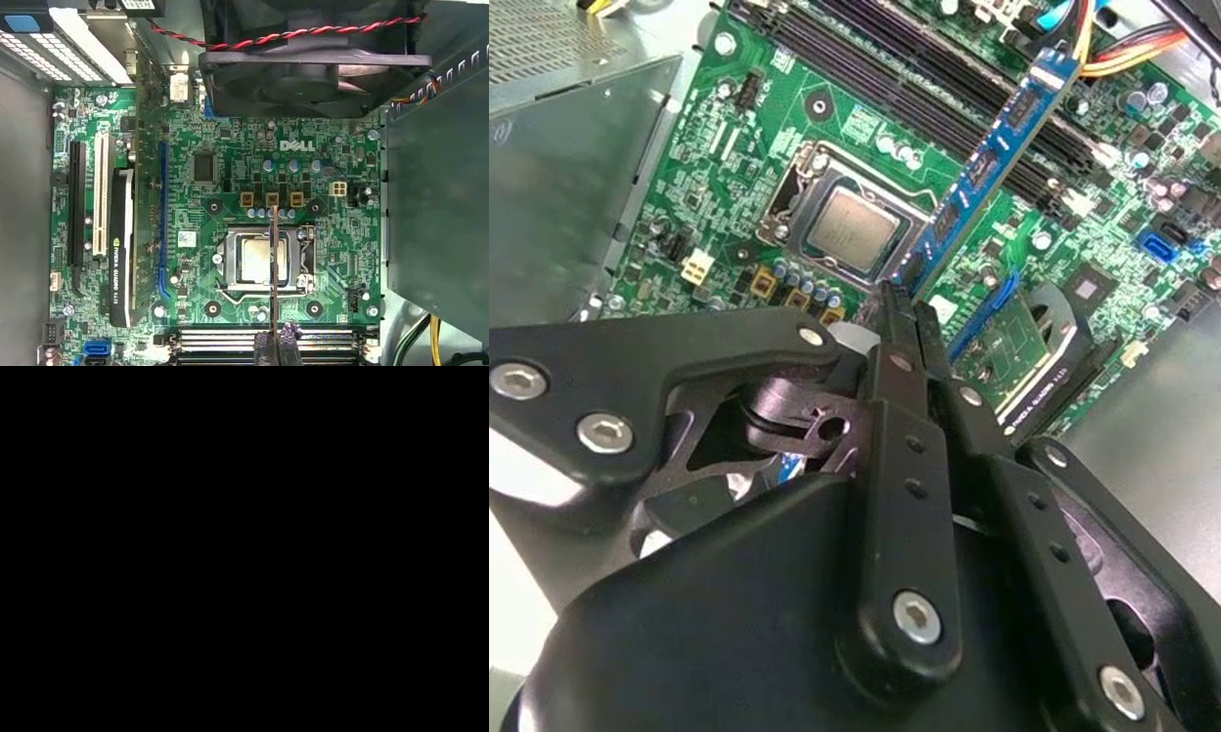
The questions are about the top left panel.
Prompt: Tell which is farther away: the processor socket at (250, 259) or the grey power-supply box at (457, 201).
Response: the processor socket

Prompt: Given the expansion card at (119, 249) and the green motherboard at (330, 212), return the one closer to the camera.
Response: the expansion card

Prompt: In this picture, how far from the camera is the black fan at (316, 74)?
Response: 18 centimetres

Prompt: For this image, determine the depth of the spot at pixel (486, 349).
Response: 29 centimetres

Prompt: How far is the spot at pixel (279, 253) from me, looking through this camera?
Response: 28 centimetres

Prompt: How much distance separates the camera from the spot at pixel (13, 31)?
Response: 17 centimetres

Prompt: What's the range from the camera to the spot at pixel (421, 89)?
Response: 24 centimetres

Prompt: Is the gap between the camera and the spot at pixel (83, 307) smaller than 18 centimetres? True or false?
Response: false

